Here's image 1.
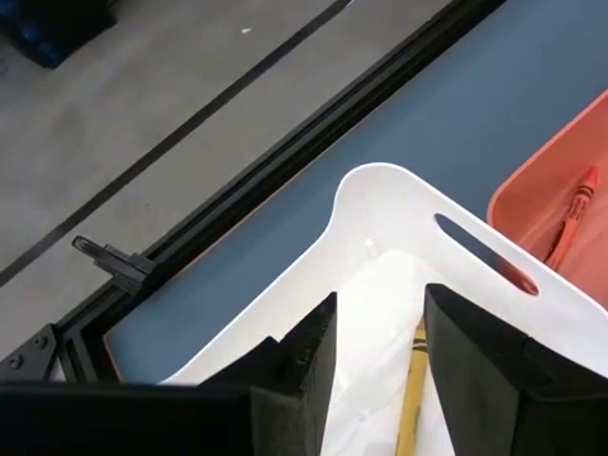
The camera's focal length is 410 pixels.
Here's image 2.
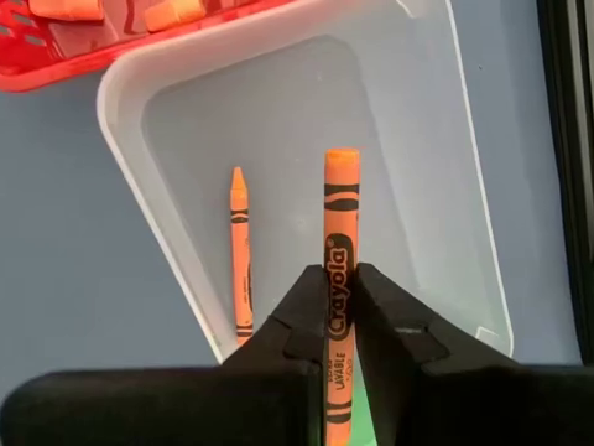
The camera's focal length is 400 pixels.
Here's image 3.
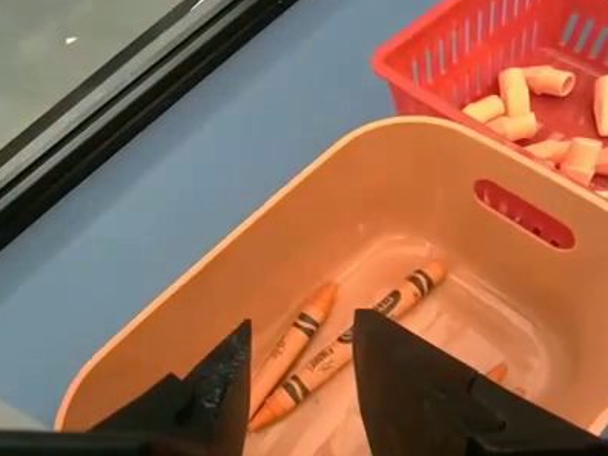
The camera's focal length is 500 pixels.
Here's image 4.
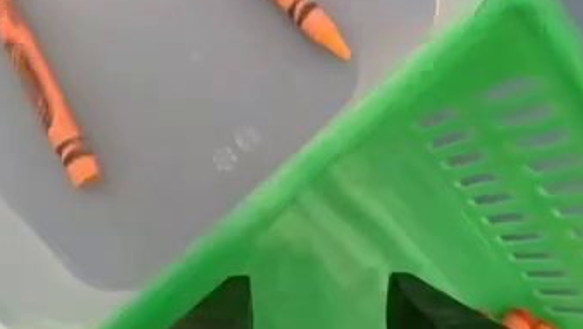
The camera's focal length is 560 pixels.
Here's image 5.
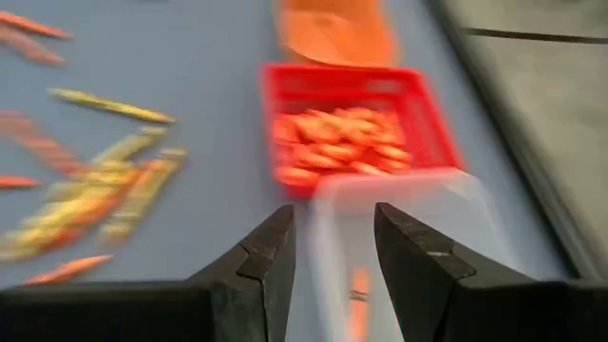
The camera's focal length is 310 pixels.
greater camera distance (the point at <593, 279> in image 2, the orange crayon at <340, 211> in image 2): the point at <593, 279> in image 2
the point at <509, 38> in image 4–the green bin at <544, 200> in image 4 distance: 0.047 metres
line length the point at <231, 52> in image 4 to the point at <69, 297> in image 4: 0.089 metres
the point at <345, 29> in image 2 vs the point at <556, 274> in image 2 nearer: the point at <345, 29> in image 2
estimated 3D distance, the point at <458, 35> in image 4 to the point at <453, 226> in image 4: 0.070 metres
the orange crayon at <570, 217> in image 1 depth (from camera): 0.223 metres
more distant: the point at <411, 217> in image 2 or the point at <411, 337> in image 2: the point at <411, 217> in image 2
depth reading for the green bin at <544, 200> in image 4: 0.148 metres
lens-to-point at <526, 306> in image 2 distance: 0.281 metres
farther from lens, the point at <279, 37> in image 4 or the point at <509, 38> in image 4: the point at <279, 37> in image 4
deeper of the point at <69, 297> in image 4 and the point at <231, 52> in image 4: the point at <231, 52> in image 4
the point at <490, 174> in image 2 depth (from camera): 0.248 metres
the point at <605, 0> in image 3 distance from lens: 0.216 metres
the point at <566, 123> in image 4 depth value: 0.130 metres
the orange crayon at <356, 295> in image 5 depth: 0.234 metres
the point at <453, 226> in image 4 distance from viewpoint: 0.171 metres
